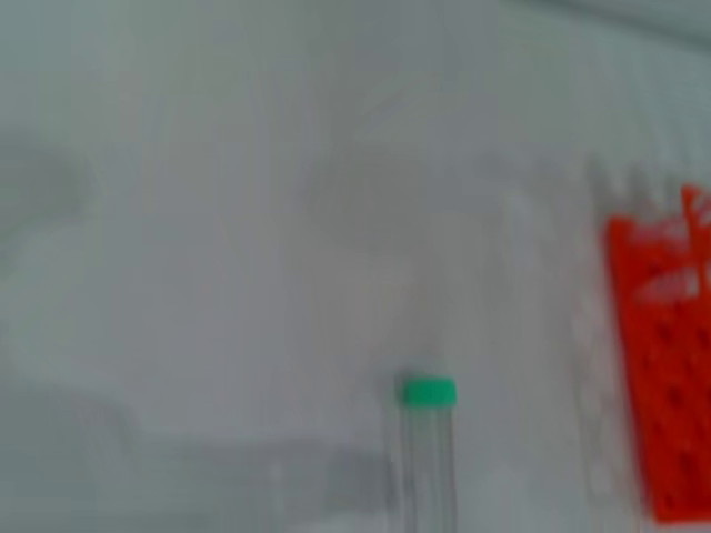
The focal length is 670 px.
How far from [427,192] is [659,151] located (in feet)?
0.719

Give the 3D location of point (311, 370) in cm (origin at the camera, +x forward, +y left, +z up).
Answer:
(27.6, 1.5, -4.1)

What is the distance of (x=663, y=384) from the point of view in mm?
384

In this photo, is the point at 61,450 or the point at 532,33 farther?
the point at 532,33

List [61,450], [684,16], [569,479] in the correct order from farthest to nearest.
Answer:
[684,16] → [569,479] → [61,450]

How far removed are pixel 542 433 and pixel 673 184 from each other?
227 millimetres

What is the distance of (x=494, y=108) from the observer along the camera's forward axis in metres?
0.387

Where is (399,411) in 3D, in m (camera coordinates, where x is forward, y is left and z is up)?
(0.292, -0.022, -0.061)

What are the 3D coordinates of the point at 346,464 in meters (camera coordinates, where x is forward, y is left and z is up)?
(0.272, 0.001, -0.078)

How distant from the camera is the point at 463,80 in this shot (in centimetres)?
38.0

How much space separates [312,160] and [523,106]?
0.160 metres

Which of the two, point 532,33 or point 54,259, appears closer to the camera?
point 54,259

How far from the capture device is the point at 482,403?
1.045ft

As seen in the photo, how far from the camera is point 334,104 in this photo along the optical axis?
0.323m

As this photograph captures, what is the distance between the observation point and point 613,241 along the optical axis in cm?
40.3

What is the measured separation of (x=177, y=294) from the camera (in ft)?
0.837

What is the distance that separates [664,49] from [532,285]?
272 millimetres

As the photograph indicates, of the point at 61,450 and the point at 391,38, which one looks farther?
the point at 391,38

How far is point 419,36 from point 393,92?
0.046 meters

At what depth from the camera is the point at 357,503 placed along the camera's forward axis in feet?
0.887

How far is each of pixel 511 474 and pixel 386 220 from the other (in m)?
0.132

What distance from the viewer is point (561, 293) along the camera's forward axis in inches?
14.56

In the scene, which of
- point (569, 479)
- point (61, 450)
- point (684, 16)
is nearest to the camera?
point (61, 450)
